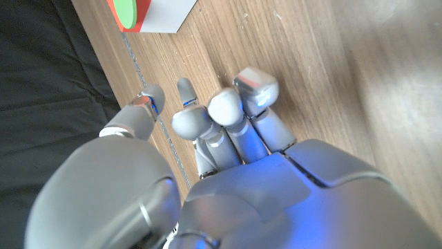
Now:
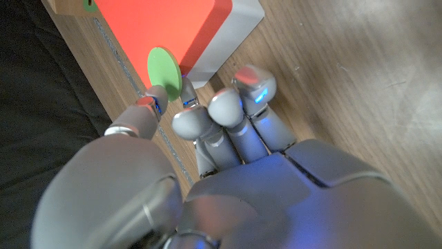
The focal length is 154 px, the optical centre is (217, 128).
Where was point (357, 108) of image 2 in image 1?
[286, 56]
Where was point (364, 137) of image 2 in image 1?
[289, 85]
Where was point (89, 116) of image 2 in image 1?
[81, 62]
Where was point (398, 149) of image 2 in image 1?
[311, 96]
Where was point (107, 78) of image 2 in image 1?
[99, 24]
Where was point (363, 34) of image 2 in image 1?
out of view
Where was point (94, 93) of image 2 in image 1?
[89, 41]
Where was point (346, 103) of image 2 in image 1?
[279, 51]
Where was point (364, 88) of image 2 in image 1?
[292, 36]
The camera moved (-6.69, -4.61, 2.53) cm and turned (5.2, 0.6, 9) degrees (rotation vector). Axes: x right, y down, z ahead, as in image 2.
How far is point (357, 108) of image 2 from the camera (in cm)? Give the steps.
Same point in image 1: (286, 56)
Lens distortion: small, but non-square pixels can throw off triangulation
Depth by eye ≈ 13.7 cm
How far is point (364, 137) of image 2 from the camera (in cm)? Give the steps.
Same point in image 1: (289, 85)
Lens distortion: small
With the camera's turn undone = (289, 85) rotated by (-5.2, -0.6, -9) degrees = (279, 90)
Disparity in x = 279 - 364 = -85 px
Pixels from centre = 279 - 217 = 62 px
Depth = (focal length · move right - pixels from centre · move ahead) / disparity = (154 · (-6.69) - 62 · 2.53) / (-85) = (-1030.26 - 156.86) / (-85) = -1187.12 / (-85) = 14.0 cm
